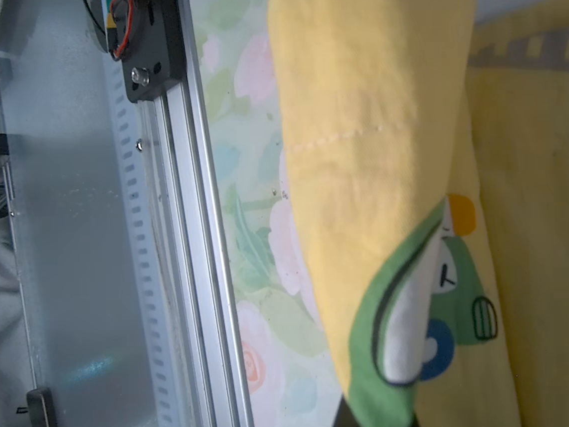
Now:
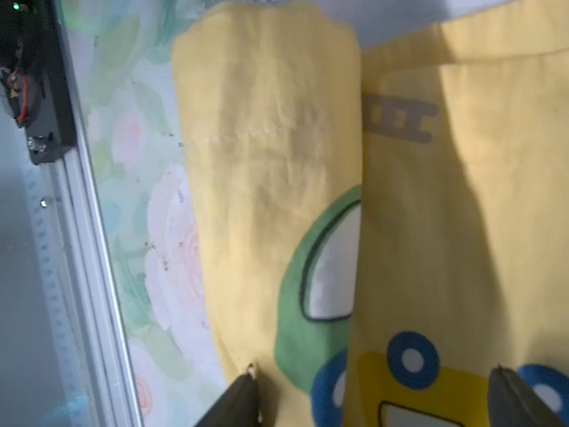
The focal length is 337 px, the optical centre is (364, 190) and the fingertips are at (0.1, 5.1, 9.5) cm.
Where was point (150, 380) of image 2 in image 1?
[263, 350]
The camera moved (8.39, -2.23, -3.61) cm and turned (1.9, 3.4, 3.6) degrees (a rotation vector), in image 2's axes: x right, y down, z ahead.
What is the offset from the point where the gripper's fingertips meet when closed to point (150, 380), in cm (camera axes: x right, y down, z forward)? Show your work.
Same point in image 1: (263, 350)
Lens distortion: small
Without the rotation = (263, 350) rotated by (-1.9, -3.4, -3.6) degrees = (250, 374)
Disparity in x = 250 − 150 = 100 px
Pixels from centre = 250 − 364 = -114 px
Depth = (focal length × move right − pixels from centre × move ahead) ÷ disparity = (337 × 8.39 − (-114) × (-3.61)) ÷ 100 = (2827.43 − 411.54) ÷ 100 = 2415.89 ÷ 100 = 24.2 cm
Right of the camera ≈ -15.4 cm
Down from the camera ≈ 12.7 cm
Offset = (right, down, depth) − fingertips = (-15.4, 12.7, 24.2) − (0.1, 5.1, 9.5) = (-15.5, 7.6, 14.7) cm
Between the fingers? no
